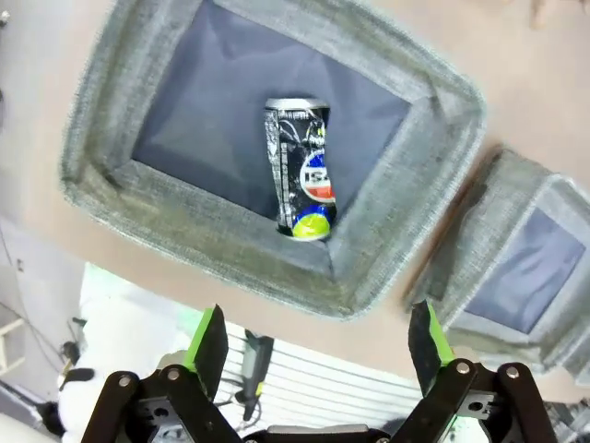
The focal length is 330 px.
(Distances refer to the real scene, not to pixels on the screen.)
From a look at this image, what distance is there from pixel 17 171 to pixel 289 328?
36.8 cm

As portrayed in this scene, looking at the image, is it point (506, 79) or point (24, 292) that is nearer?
point (506, 79)

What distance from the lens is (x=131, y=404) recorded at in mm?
81

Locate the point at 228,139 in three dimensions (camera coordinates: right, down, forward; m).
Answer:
(-0.062, -0.076, 0.283)

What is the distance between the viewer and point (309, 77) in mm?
266

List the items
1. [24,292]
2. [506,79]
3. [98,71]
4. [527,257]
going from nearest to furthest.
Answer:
[98,71] < [506,79] < [527,257] < [24,292]

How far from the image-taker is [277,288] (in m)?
0.269

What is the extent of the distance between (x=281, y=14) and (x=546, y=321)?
52.3cm

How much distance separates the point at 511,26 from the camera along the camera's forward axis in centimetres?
25.0

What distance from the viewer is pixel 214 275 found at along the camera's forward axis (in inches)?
9.79

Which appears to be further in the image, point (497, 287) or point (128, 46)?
point (497, 287)

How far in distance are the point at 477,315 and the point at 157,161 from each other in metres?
0.411

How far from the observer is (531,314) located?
386 mm

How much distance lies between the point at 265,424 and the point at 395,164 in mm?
636

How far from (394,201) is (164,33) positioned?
254mm

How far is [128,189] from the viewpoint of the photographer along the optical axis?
0.935 feet

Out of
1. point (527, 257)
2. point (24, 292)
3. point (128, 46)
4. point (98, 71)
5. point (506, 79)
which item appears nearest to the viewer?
point (98, 71)

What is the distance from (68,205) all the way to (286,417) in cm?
60.4

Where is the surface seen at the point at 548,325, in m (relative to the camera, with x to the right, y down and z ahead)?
(0.378, 0.149, 0.388)

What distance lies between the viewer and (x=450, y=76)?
0.689 ft

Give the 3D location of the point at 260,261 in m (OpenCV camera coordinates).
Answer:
(-0.034, 0.032, 0.297)

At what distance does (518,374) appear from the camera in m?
0.083
